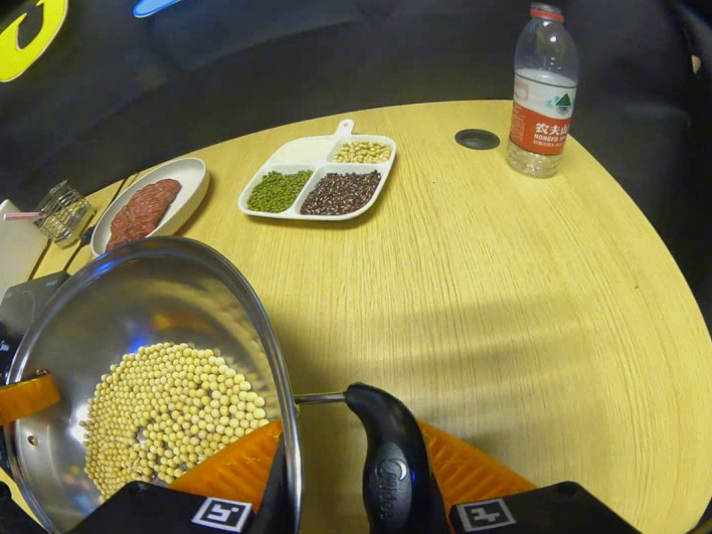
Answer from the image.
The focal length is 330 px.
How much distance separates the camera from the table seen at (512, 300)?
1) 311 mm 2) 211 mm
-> 2) 211 mm
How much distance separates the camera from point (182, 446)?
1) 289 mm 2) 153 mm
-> 2) 153 mm
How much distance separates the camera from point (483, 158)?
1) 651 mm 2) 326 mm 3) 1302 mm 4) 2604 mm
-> 2) 326 mm
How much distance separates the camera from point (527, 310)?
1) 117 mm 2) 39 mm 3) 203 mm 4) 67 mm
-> 3) 203 mm
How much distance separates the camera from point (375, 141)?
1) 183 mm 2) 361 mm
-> 2) 361 mm
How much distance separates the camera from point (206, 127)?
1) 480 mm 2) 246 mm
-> 1) 480 mm
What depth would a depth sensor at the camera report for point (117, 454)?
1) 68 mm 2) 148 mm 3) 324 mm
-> 2) 148 mm
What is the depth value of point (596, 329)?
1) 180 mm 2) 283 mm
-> 1) 180 mm
